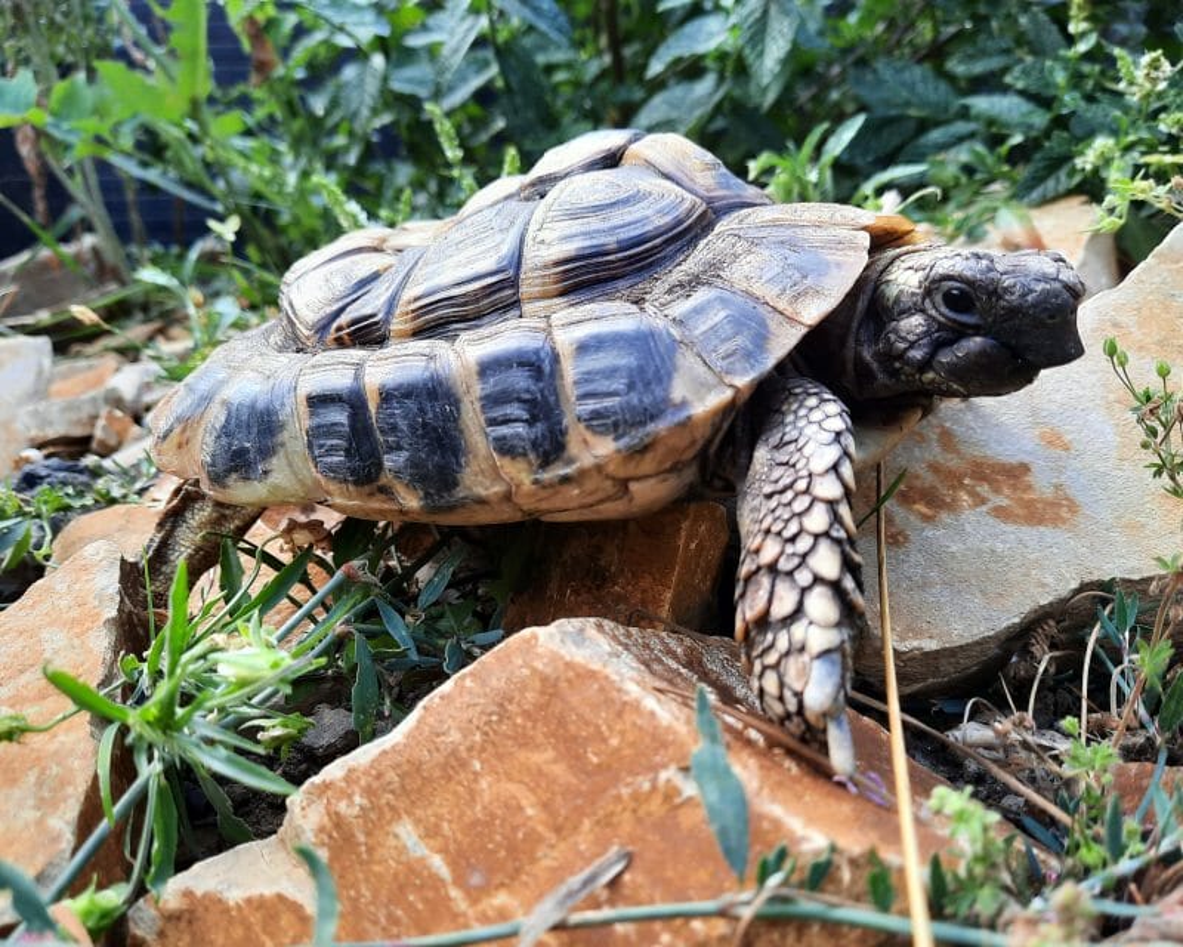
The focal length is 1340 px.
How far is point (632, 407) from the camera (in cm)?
28.3
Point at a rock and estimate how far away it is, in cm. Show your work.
Location: (626, 570)
Opposite edges: (513, 597), (723, 549)
Size in the image = √((723 − 513)² + (597 − 549)²) = 215 px
True size ≈ 5.0 cm
Depth = focal length × true size / size in the image = 1340 × 5.0 / 215 = 31.2 cm
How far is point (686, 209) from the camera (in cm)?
32.1
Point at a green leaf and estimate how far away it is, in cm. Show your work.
Location: (720, 789)
Opposite edges: (698, 687), (741, 881)
Size in the image = √((741 − 698)² + (881 − 687)²) = 199 px
True size ≈ 3.3 cm
Depth = focal length × true size / size in the image = 1340 × 3.3 / 199 = 22.2 cm
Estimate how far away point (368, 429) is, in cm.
30.3
